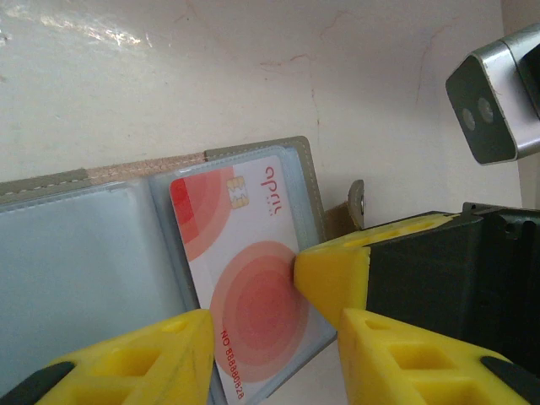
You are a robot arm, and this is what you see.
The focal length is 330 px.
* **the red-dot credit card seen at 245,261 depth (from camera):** 127 mm
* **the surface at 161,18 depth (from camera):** 122 mm
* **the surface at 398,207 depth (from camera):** 230 mm
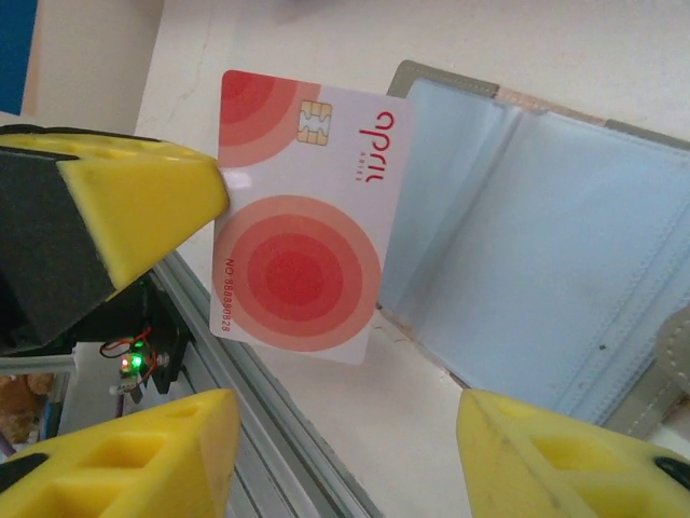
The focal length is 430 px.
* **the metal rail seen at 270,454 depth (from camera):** 251 mm
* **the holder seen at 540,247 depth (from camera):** 137 mm
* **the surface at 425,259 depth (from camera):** 173 mm
